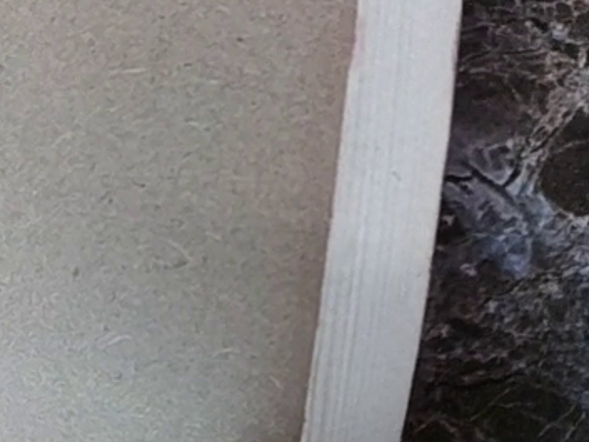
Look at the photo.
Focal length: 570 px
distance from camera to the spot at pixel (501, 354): 9.1 cm
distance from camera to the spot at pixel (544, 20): 8.7 cm
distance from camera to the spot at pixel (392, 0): 7.7 cm
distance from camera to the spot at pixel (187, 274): 9.1 cm
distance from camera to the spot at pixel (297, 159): 8.9 cm
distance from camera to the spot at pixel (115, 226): 9.2 cm
